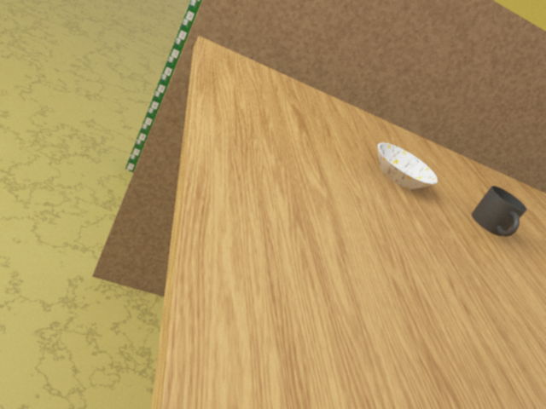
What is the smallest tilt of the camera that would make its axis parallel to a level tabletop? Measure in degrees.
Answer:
Approximately 27 deg
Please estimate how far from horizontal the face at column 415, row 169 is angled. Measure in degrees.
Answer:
Approximately 51 deg
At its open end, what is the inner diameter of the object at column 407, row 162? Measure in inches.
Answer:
Approximately 4.6 inches
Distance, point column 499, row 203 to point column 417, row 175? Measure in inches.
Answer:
Approximately 5.8 inches
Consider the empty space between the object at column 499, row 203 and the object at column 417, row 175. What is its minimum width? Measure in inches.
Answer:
Approximately 3.7 inches
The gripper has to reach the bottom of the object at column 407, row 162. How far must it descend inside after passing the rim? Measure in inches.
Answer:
Approximately 1.0 inches
